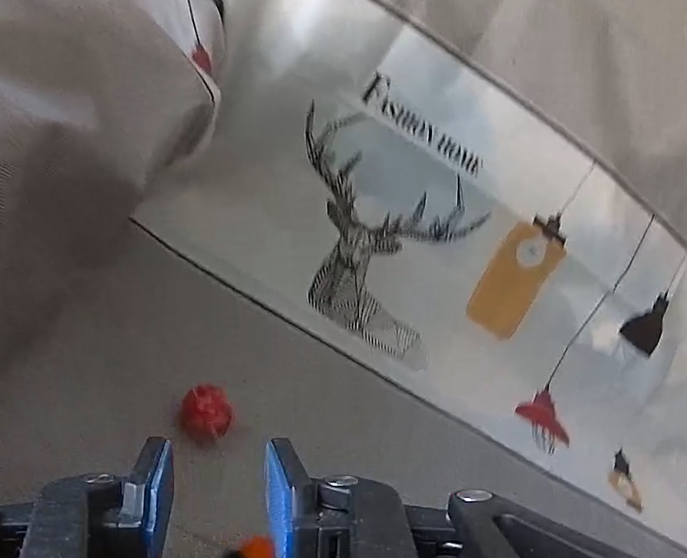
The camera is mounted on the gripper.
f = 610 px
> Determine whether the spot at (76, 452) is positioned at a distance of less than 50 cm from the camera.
Yes.
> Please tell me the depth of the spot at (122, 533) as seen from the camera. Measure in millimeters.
92 mm.
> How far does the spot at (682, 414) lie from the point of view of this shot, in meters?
0.650 m.
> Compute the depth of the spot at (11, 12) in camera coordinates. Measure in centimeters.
23.3 cm.
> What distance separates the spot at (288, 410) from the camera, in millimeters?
400 mm.
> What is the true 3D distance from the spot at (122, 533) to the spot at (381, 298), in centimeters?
46.1 cm.
